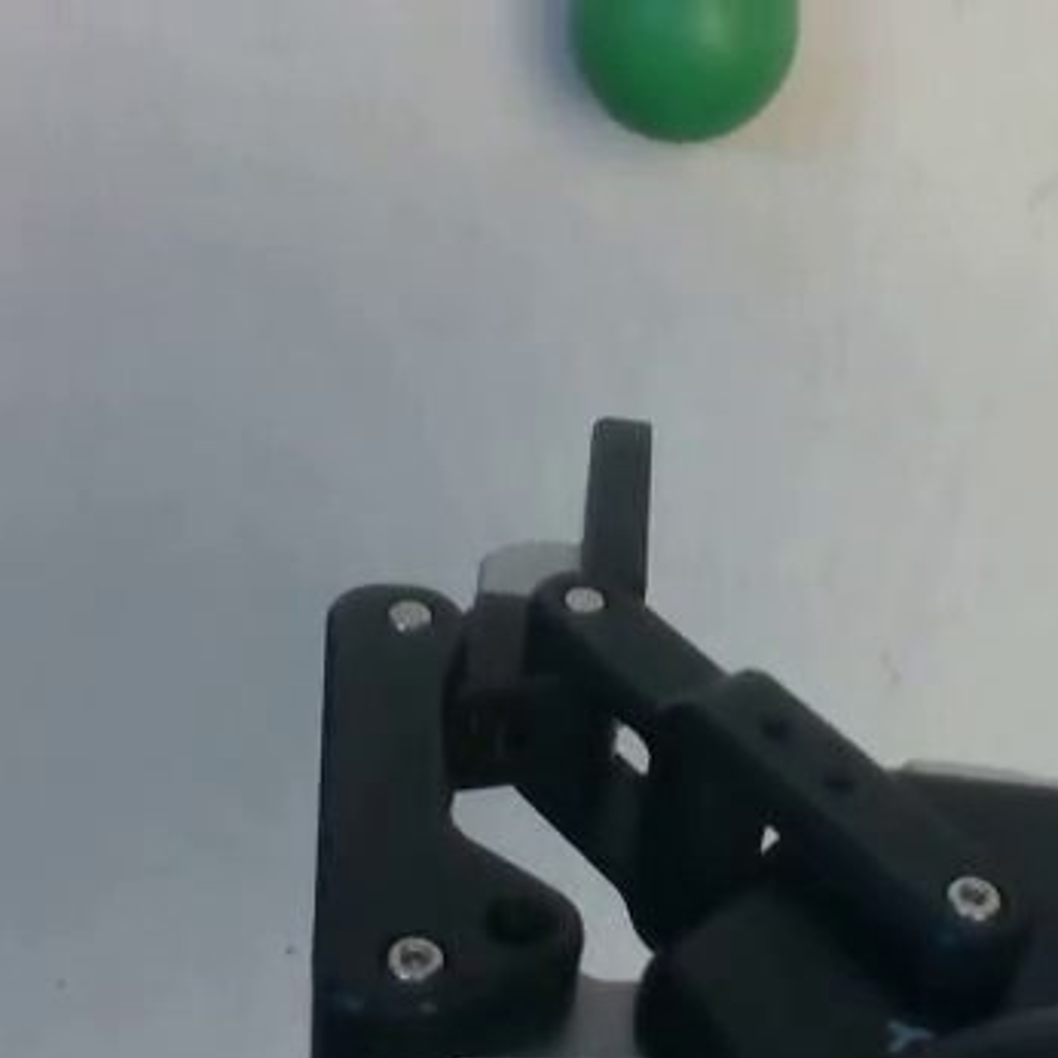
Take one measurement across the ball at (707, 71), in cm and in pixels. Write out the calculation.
Real size ≈ 4.0 cm
Opposite edges: (576, 71), (787, 71)
Size in pixels = 787 − 576 = 211 px
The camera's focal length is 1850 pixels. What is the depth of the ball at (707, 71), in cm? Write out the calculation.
Depth = focal length × real size ÷ size in pixels = 1850 × 4.0 ÷ 211 = 35.1 cm
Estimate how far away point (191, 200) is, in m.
0.405
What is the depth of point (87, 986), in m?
0.554
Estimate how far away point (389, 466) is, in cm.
44.4
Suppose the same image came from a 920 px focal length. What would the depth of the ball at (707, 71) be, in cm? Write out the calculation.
Depth = focal length × real size ÷ size in pixels = 920 × 4.0 ÷ 211 = 17.4 cm
